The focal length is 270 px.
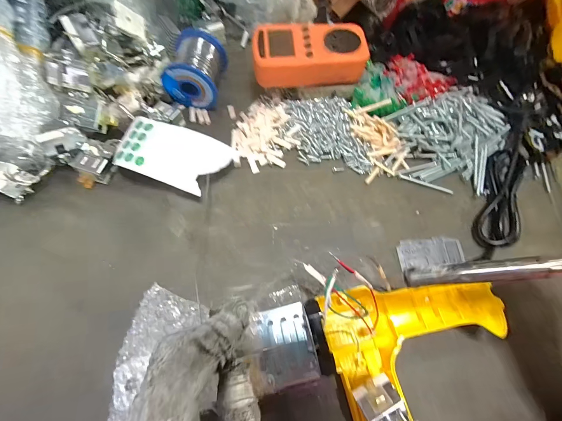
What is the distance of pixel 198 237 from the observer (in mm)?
282

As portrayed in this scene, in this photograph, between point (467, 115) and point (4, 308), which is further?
point (467, 115)

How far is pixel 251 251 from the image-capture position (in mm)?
278

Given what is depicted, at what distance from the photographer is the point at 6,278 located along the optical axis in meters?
0.258

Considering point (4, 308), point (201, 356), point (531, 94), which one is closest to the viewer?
point (201, 356)

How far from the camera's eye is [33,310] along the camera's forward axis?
25.1cm

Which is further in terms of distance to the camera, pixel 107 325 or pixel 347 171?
pixel 347 171

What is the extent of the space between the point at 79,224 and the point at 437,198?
0.392m

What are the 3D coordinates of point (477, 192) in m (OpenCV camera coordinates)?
(0.224, -0.021, 0.307)

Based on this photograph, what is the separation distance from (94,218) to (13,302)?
0.100 meters

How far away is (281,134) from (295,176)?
0.184 feet

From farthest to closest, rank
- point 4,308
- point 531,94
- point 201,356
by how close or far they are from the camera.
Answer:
point 531,94 > point 4,308 > point 201,356

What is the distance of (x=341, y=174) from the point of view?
12.42 inches

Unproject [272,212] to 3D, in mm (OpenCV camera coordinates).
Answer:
(-9, 2, 296)

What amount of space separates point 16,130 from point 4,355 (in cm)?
20.8

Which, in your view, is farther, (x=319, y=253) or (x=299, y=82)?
(x=299, y=82)

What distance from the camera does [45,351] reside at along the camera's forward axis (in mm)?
240

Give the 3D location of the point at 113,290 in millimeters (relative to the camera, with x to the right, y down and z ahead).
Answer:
(-164, 79, 264)

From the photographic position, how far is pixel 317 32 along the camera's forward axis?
306 mm

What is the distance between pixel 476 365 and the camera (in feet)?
0.808

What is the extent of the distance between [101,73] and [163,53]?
86 mm

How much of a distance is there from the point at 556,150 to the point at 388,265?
262 mm

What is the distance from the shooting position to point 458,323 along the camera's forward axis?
0.754 ft
